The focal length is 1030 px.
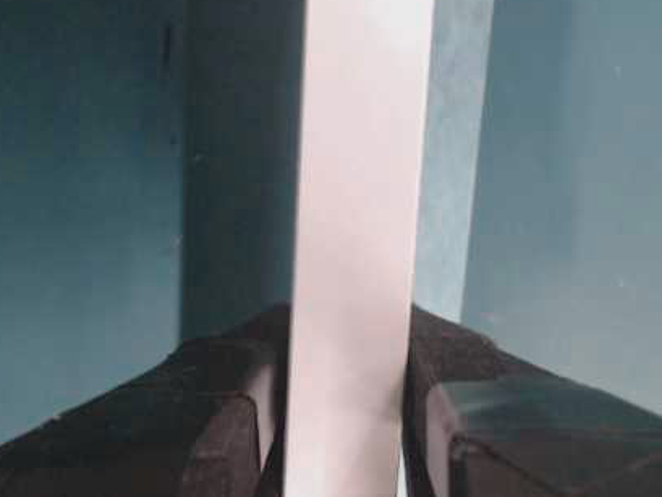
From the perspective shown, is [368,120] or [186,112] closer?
[368,120]

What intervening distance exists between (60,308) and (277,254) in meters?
0.041

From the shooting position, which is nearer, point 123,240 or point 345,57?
point 345,57

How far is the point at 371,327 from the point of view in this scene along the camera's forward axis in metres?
0.128

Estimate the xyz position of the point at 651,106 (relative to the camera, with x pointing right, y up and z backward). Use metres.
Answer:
(0.057, 0.025, -0.183)

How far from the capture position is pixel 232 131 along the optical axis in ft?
0.595

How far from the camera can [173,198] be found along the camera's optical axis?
0.183 m

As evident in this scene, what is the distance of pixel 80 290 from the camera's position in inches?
7.34

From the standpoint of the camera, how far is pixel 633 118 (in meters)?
0.183

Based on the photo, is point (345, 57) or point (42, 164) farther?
point (42, 164)

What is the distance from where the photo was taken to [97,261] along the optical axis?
0.185 meters

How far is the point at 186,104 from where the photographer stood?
18.0 cm

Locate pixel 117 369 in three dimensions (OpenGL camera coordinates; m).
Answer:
(-0.039, -0.022, -0.189)

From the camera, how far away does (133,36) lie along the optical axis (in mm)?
178

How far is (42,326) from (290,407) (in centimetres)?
7.4

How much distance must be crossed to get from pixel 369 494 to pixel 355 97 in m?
0.051

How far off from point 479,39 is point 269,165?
4.3 cm

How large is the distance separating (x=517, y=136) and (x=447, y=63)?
0.059ft

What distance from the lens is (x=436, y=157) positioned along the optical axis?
0.184 meters

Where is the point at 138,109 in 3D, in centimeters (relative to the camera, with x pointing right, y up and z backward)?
(-3.3, 2.4, -18.0)
